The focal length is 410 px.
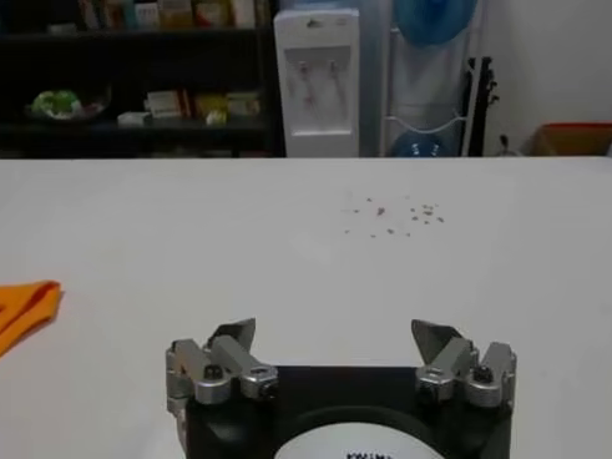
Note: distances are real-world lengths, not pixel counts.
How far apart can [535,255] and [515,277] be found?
4.6 cm

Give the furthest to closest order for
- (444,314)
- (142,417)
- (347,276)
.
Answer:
(347,276) > (444,314) > (142,417)

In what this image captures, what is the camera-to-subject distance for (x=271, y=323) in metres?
0.354

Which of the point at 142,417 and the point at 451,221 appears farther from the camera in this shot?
the point at 451,221

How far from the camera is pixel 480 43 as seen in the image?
1417 millimetres

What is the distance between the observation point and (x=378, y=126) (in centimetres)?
191.1

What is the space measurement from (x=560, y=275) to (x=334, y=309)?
8.51 inches

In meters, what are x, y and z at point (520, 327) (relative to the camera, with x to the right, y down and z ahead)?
(0.176, 0.080, 0.329)

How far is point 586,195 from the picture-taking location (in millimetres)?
486

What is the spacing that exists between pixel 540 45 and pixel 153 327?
194.4 cm

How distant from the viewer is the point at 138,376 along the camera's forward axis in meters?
0.318

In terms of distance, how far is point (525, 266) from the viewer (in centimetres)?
39.0

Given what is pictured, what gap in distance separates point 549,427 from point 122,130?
192.4 centimetres

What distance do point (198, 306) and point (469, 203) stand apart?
333 millimetres

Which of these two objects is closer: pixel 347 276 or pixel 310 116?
pixel 347 276

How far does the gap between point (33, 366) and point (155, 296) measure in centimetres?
10.9

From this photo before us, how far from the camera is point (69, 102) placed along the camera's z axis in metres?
1.805

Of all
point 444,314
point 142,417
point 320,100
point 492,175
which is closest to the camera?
point 142,417

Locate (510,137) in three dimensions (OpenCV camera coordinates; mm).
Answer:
(977, -437, 1920)

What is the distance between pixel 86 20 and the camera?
180.9 cm

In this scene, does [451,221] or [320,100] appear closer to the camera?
[451,221]

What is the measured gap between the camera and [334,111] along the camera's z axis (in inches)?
62.96

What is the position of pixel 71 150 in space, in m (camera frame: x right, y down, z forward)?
(-1.220, -0.412, 2.141)
